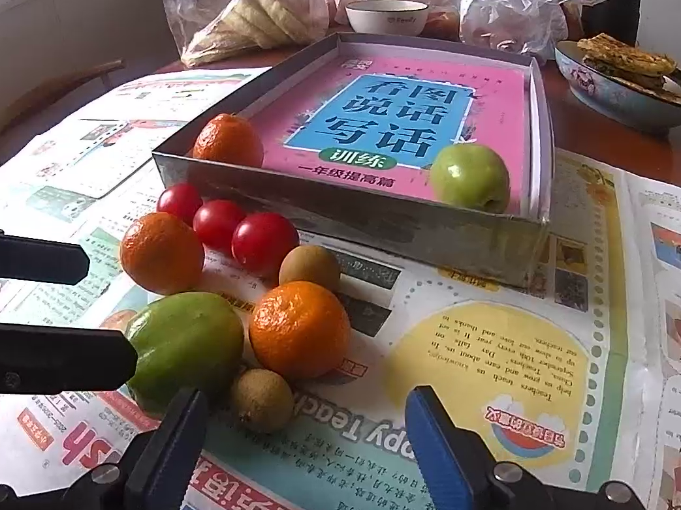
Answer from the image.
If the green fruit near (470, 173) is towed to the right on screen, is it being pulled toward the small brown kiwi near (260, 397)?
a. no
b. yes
a
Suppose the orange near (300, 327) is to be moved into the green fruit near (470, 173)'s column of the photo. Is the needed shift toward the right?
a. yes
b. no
a
